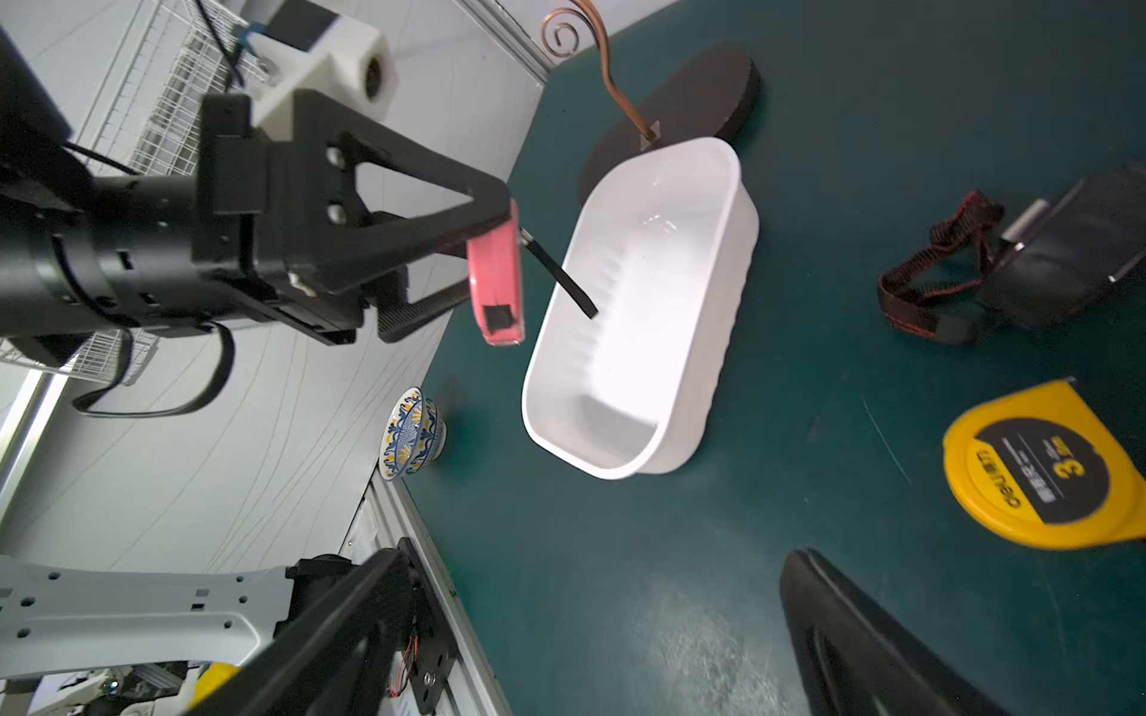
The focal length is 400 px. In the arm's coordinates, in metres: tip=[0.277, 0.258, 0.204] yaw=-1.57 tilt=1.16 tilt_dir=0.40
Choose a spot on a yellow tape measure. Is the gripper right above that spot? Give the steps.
Yellow tape measure: at (1044, 478)
Where the gripper would land: (824, 600)
Error right in the picture ≈ 0.100 m
Error up in the picture ≈ 0.038 m
Picture right, in the arm's axes = (cos(yaw), sin(yaw)) = (cos(-1.57), sin(-1.57)) = (0.001, -1.000)
Picture up, in the arm's axes = (-sin(yaw), cos(yaw)) = (1.000, 0.001)
Move = error right * picture right + error up * picture up = 0.100 * (0.001, -1.000) + 0.038 * (1.000, 0.001) = (0.038, -0.100) m
New position = tip + move = (0.277, 0.258) + (0.038, -0.100) = (0.315, 0.158) m
Distance to move = sqrt(0.038^2 + (-0.100)^2) = 0.107 m
Lined up (within 0.02 m)? 0.107 >= 0.02, so no
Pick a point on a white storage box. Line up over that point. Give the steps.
White storage box: at (622, 374)
Where the gripper would land: (824, 600)
Error right in the picture ≈ -0.122 m
Error up in the picture ≈ 0.170 m
Picture right, in the arm's axes = (cos(yaw), sin(yaw)) = (cos(-1.57), sin(-1.57)) = (0.001, -1.000)
Picture up, in the arm's axes = (-sin(yaw), cos(yaw)) = (1.000, 0.001)
Move = error right * picture right + error up * picture up = -0.122 * (0.001, -1.000) + 0.170 * (1.000, 0.001) = (0.170, 0.122) m
New position = tip + move = (0.277, 0.258) + (0.170, 0.122) = (0.447, 0.380) m
Distance to move = sqrt(0.170^2 + 0.122^2) = 0.209 m
Lined up before the move (within 0.02 m)? 0.209 >= 0.02, so no
